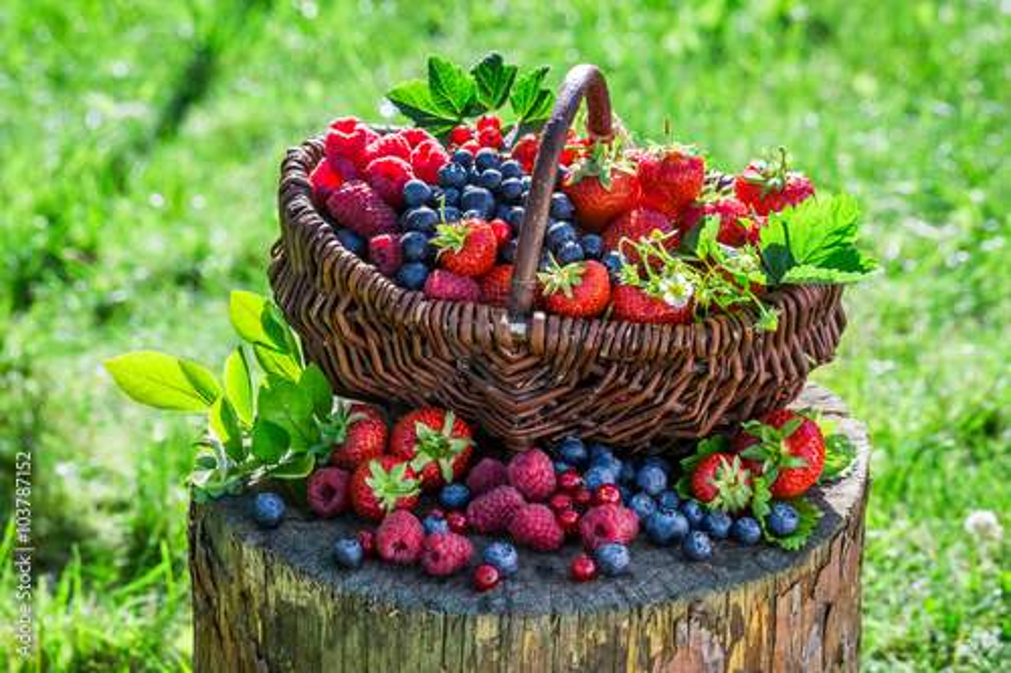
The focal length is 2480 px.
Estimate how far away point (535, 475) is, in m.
1.135
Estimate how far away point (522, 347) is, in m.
1.135
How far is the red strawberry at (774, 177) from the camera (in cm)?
118.4
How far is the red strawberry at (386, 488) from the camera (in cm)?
113.1
